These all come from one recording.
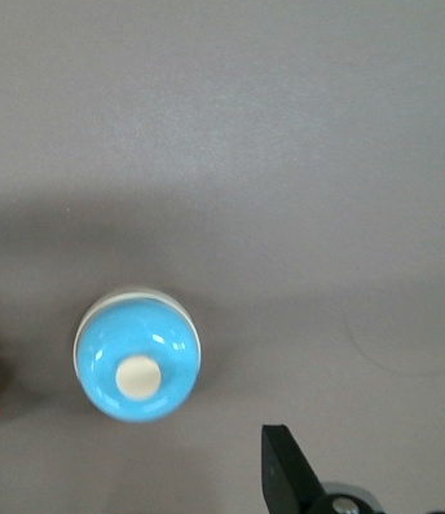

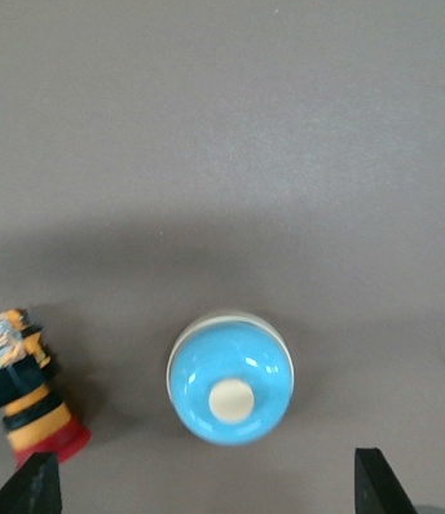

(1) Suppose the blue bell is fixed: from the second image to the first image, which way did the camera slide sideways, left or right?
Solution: right
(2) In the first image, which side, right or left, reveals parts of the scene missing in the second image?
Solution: right
